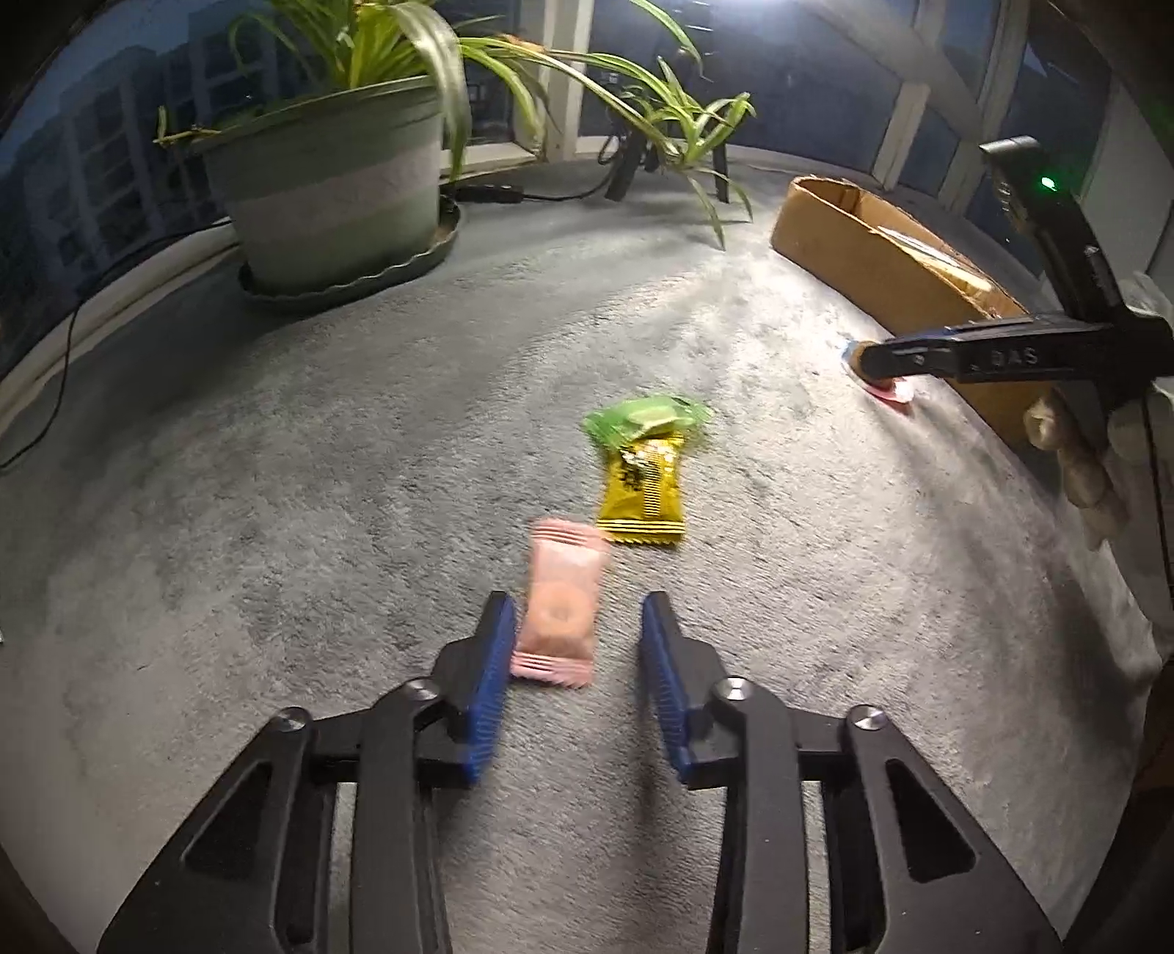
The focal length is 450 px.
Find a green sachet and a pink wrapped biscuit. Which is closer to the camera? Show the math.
Green sachet: at (646, 418), depth: about 16.4 cm
Pink wrapped biscuit: at (557, 613), depth: about 12.3 cm
Depths: 12.3 < 16.4
Answer: pink wrapped biscuit
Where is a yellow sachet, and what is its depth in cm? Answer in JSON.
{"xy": [646, 485], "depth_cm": 14.8}
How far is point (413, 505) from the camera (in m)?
0.143
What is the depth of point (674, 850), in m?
0.090
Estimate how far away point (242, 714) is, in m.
0.095
